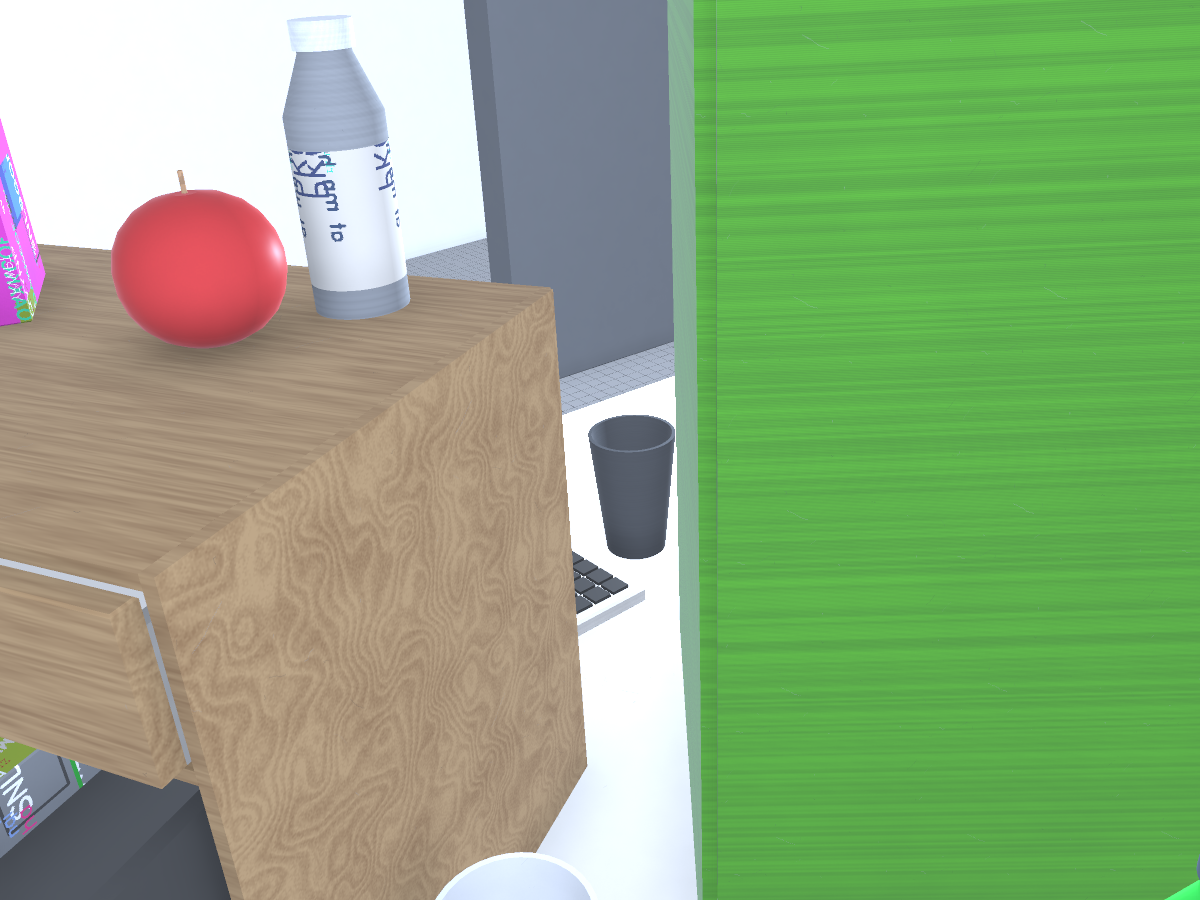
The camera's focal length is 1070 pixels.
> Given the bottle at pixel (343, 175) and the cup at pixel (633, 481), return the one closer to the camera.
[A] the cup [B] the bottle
[B] the bottle
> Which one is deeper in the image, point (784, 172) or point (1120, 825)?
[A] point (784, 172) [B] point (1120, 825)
[B] point (1120, 825)
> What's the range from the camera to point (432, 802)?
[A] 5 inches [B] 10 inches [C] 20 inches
[C] 20 inches
